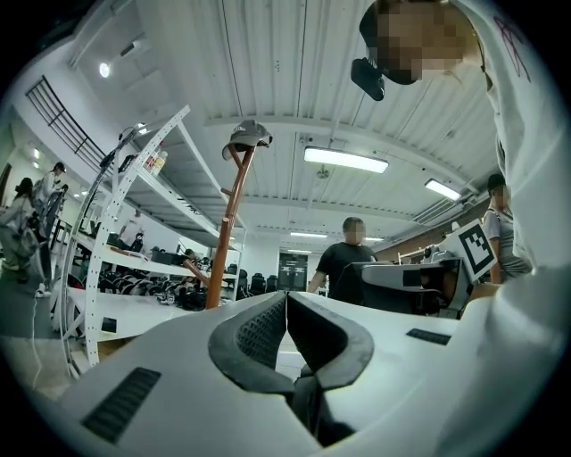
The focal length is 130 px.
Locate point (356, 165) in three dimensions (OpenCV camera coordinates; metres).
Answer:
(0.950, -0.843, 1.578)

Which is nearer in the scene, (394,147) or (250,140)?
(250,140)

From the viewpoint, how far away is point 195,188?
1277 millimetres

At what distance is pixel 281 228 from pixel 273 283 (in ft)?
7.34

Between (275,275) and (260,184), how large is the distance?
358.4 cm

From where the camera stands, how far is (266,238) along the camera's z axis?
5.48 metres

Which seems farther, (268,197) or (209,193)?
(268,197)

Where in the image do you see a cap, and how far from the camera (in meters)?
(247,136), 0.418 meters

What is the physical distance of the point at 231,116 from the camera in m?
1.38

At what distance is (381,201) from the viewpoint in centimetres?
284.3

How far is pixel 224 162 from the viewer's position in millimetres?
2149

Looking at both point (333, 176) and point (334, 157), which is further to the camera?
point (333, 176)

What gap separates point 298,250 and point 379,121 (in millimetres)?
4440

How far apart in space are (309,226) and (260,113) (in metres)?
3.57

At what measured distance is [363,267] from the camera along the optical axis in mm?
157

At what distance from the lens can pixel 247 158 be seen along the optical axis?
45.5 centimetres

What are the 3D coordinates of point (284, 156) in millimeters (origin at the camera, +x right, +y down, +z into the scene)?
(-16, -1168, 2026)

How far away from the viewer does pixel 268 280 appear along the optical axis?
17.074ft
